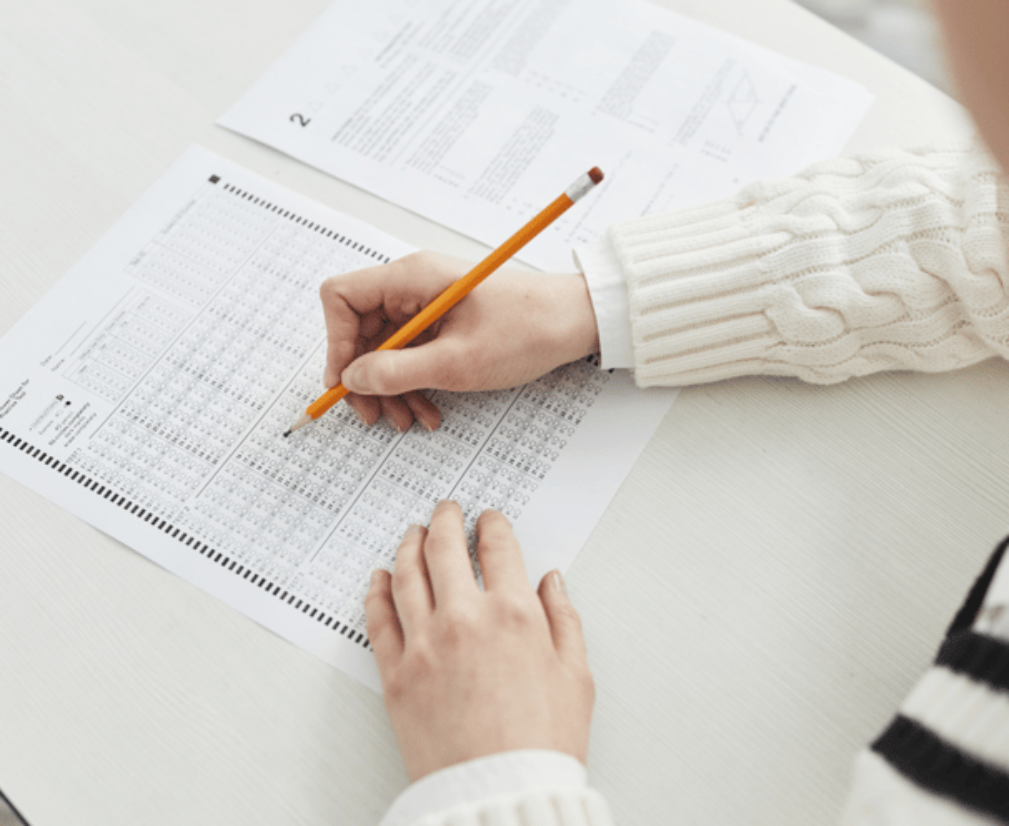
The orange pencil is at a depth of 43.0 centimeters.
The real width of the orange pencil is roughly 0.7 centimeters.
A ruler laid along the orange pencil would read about 17.8 centimeters.
